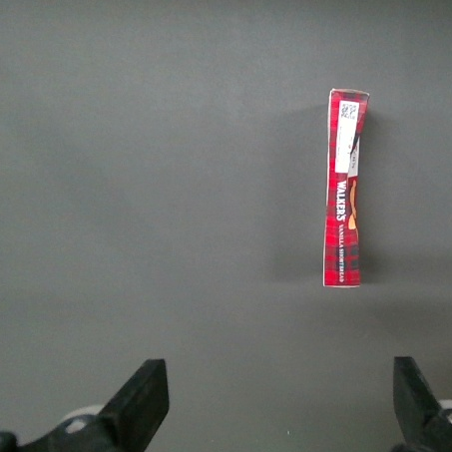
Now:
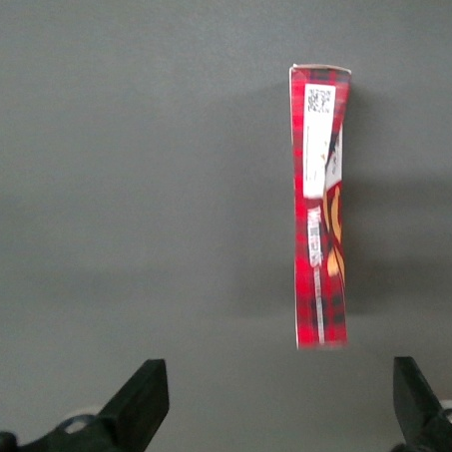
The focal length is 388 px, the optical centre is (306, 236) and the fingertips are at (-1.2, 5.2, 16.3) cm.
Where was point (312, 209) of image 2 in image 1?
[341, 182]
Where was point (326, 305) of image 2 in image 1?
[346, 253]
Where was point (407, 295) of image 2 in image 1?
[403, 269]
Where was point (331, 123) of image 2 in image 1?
[355, 126]
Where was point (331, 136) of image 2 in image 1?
[355, 134]
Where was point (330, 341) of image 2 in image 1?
[348, 282]
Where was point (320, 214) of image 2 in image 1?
[346, 185]
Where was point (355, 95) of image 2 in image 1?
[370, 116]
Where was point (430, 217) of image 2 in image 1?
[422, 207]
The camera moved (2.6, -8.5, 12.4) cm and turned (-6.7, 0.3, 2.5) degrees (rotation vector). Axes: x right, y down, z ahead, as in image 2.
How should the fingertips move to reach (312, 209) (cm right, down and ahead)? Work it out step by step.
In image 1: (341, 182)
Lens distortion: small
Corrected for the turn = (341, 182) rotated by (6.7, -0.3, -2.5) degrees = (336, 133)
Parallax in y = 133 - 209 = -76 px
Pixels from centre = 133 - 236 = -103 px
Depth = (focal length * move down - pixels from centre * move ahead) / parallax = (388 * (-8.5) - (-103) * 12.4) / (-76) = (-3298 - (-1277.2)) / (-76) = -2020.8 / (-76) = 26.6 cm
Right of the camera = (x - centre x) * depth / focal length = (312 - 306) * 26.6 / 388 = 0.4 cm
Down from the camera = (y - centre y) * depth / focal length = (209 - 236) * 26.6 / 388 = -1.9 cm
Offset = (right, down, depth) - fingertips = (0.4, -1.9, 26.6) - (-1.2, 5.2, 16.3) = (1.6, -7.1, 10.3) cm
Would the fingertips close on that exact spot? no
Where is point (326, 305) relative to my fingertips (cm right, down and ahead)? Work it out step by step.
In image 1: (346, 253)
Lens distortion: small
Corrected for the turn = (346, 253) rotated by (6.7, -0.3, -2.5) degrees = (344, 206)
Parallax in y = 206 - 305 = -99 px
Pixels from centre = 206 - 236 = -30 px
Depth = (focal length * move down - pixels from centre * move ahead) / parallax = (388 * (-8.5) - (-30) * 12.4) / (-99) = (-3298 - (-372)) / (-99) = -2926 / (-99) = 29.6 cm
Right of the camera = (x - centre x) * depth / focal length = (326 - 306) * 29.6 / 388 = 1.5 cm
Down from the camera = (y - centre y) * depth / focal length = (305 - 236) * 29.6 / 388 = 5.3 cm
Offset = (right, down, depth) - fingertips = (1.5, 5.3, 29.6) - (-1.2, 5.2, 16.3) = (2.7, 0.1, 13.3) cm
Would the fingertips close on that exact spot? no
